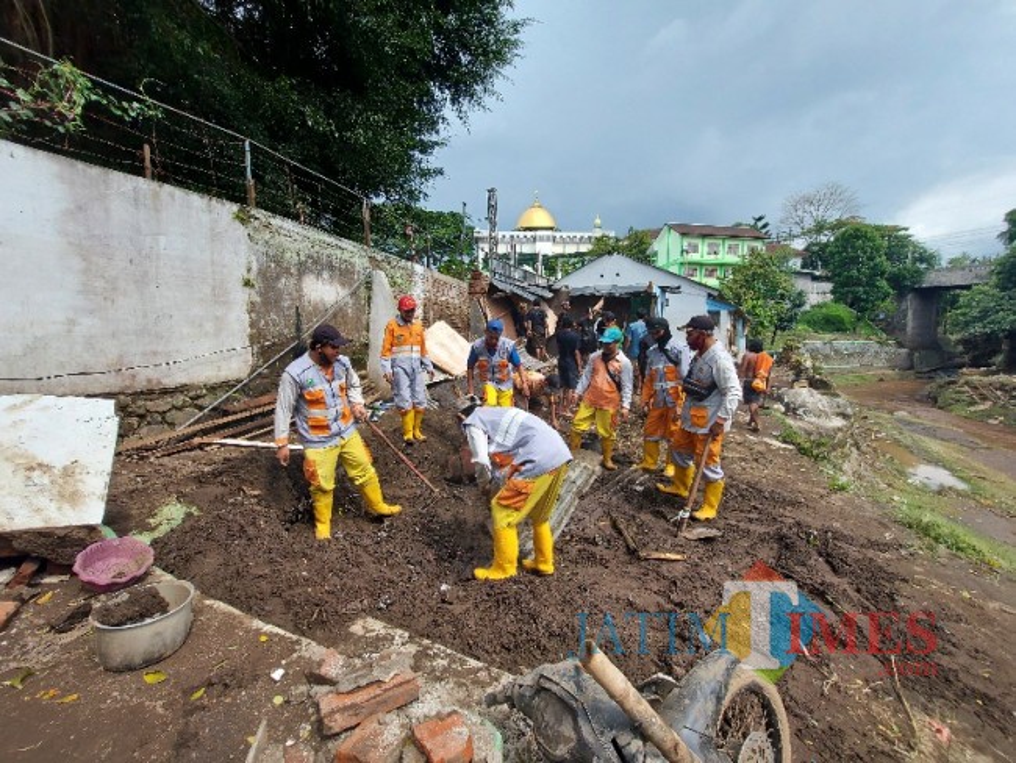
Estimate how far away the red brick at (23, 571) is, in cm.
319.7
